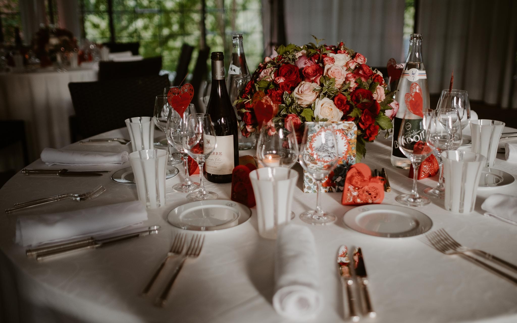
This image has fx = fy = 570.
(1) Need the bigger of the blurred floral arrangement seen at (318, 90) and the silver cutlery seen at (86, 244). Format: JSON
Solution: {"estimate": "blurred floral arrangement"}
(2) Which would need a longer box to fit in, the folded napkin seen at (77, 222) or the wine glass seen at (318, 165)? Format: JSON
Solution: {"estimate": "folded napkin"}
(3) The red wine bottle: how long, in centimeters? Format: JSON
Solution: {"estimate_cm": 28.8}
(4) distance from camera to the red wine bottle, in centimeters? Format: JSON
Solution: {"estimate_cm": 131.8}
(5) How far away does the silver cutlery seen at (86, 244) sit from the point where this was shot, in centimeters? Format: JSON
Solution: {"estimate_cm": 94.6}
